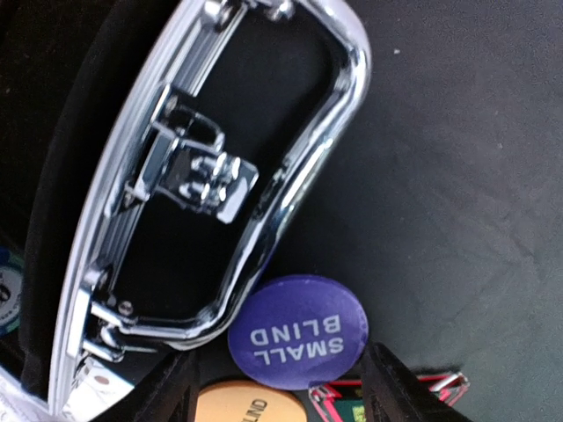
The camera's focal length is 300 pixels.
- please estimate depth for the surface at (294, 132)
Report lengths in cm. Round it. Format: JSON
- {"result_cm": 8}
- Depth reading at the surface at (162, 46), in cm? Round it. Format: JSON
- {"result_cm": 5}
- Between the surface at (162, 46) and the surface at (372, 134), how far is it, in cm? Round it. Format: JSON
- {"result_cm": 6}
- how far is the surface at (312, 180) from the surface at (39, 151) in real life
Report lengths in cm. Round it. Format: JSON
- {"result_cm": 9}
